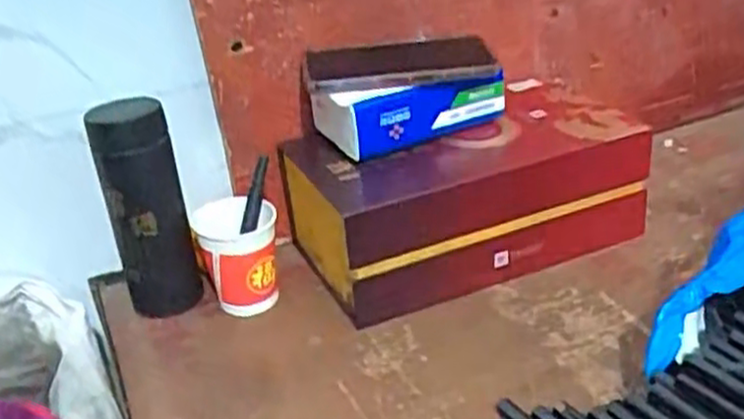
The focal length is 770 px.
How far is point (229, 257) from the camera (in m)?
0.64
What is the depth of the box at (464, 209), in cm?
72.5
